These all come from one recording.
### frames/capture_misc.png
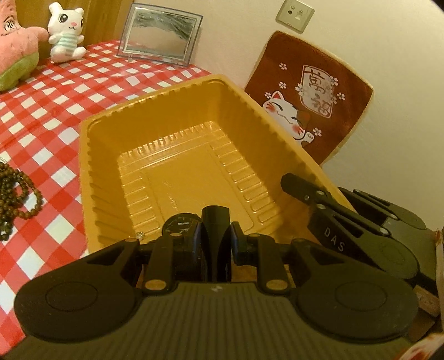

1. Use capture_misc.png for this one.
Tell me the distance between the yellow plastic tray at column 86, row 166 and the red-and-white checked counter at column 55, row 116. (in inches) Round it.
It's about 8 inches.
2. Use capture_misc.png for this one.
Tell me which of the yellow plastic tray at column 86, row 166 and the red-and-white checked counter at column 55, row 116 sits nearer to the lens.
The nearer one is the yellow plastic tray.
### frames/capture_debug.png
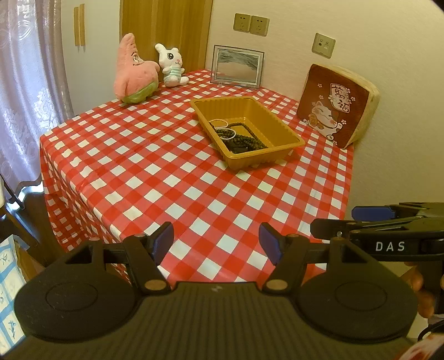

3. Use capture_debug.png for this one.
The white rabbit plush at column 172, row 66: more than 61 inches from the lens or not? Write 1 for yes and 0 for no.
0
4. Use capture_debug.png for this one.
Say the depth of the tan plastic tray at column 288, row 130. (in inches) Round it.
The camera is 20 inches from the tan plastic tray at column 288, row 130.
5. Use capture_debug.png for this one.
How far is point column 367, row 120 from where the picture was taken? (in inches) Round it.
Roughly 22 inches from the viewpoint.
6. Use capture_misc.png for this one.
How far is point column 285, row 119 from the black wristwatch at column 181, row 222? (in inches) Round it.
approx 12 inches
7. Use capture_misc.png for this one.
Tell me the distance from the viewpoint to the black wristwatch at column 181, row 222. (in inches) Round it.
8 inches or so.
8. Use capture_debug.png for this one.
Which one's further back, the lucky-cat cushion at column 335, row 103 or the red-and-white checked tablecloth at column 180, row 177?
The lucky-cat cushion is farther.
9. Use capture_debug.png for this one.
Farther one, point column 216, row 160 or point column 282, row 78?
Point column 282, row 78 is more distant.
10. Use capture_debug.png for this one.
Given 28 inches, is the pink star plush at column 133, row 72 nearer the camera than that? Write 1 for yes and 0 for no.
1
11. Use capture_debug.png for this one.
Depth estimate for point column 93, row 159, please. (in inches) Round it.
Roughly 17 inches.
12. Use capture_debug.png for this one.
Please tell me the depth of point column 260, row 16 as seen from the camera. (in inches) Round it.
Close to 28 inches.
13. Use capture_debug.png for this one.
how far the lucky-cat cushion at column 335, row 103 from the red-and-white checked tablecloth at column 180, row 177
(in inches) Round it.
Around 21 inches.
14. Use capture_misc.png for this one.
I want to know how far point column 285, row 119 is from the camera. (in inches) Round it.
Roughly 15 inches.
